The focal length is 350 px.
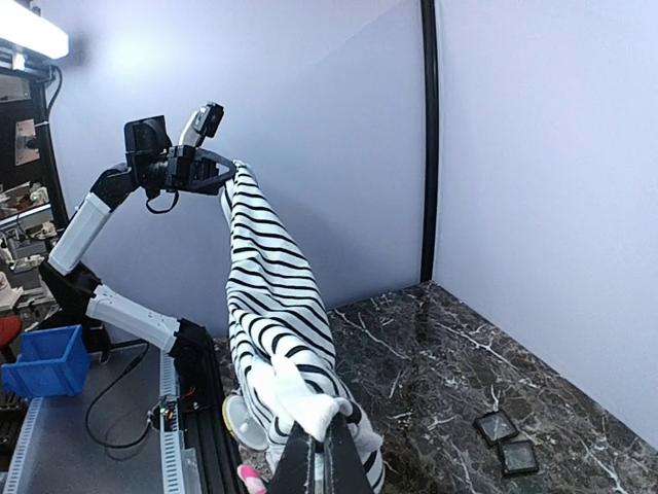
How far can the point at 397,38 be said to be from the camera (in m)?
0.845

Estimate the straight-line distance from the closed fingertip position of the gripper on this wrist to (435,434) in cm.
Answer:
60.4

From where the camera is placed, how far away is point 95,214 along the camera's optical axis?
21.14 inches

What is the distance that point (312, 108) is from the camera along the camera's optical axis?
83.4 cm

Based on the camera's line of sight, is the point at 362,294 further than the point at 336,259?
Yes

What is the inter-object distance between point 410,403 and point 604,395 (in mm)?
439

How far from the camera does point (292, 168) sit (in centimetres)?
87.0

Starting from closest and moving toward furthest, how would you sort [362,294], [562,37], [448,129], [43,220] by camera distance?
[562,37] → [43,220] → [448,129] → [362,294]

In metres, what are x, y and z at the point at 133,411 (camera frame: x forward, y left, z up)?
(0.637, 0.406, -0.355)

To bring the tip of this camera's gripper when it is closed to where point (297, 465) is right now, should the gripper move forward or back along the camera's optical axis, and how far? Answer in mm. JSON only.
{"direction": "back", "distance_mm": 28}

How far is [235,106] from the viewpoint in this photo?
0.760 metres

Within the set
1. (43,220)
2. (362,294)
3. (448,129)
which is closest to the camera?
(43,220)

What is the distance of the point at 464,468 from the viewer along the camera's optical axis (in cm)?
49.3

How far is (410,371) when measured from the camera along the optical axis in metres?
0.742

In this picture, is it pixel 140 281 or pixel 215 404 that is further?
pixel 140 281

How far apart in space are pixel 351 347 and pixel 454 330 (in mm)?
278

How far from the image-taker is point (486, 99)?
0.757 meters

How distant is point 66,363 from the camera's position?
63.0 cm

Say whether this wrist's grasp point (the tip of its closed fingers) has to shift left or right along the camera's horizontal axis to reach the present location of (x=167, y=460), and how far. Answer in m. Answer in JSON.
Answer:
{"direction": "left", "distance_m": 0.284}

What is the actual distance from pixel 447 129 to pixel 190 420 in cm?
98.1

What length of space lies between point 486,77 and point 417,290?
2.125 feet

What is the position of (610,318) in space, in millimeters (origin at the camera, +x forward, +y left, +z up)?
(529, -582, -141)

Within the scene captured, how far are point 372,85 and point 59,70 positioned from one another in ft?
2.582

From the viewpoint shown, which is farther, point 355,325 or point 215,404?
point 355,325

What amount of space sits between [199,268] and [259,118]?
1.321 ft

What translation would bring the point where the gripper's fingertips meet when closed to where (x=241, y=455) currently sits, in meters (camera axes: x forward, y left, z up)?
(0.462, 0.144, -0.326)

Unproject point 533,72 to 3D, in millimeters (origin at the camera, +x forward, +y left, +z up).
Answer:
(604, -464, 380)
